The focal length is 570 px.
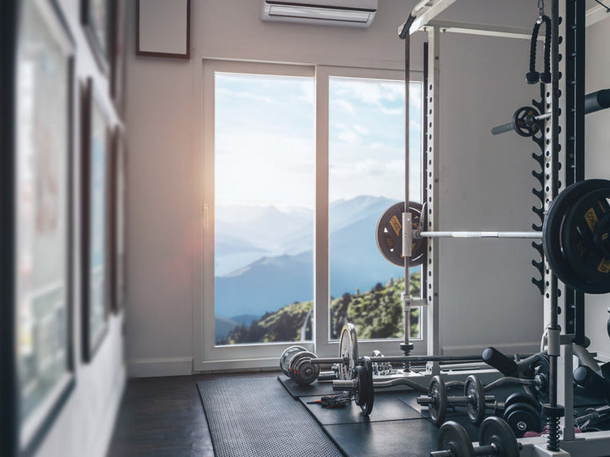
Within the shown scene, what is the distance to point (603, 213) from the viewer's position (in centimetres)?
153

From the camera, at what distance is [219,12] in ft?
9.48

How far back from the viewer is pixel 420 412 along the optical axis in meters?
2.29

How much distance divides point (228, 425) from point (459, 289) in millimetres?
1787

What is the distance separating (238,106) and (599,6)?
8.57 ft

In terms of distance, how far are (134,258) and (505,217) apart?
341 cm

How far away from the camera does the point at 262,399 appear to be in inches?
97.8

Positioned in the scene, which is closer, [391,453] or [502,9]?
[391,453]

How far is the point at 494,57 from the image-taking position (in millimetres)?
3437

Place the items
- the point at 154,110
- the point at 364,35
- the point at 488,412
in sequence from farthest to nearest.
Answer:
the point at 364,35 → the point at 488,412 → the point at 154,110

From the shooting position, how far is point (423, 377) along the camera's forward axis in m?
2.62

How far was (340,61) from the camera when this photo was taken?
10.6 feet

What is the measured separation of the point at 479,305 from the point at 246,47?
78.5 inches

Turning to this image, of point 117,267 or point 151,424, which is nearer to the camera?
point 117,267

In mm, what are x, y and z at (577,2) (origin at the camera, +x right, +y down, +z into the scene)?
(806, -669, 1693)

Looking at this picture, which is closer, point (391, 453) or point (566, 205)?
point (566, 205)

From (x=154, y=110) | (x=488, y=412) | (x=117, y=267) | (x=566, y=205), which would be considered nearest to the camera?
(x=117, y=267)

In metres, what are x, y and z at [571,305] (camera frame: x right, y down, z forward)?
(0.79, 0.23, 1.70)

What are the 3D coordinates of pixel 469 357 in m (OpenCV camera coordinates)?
(0.77, 0.60, 2.67)

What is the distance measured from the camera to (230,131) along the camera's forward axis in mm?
312

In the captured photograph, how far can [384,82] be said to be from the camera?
3334 millimetres

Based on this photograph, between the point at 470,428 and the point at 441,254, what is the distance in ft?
4.72

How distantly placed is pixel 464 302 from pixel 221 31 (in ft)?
6.70
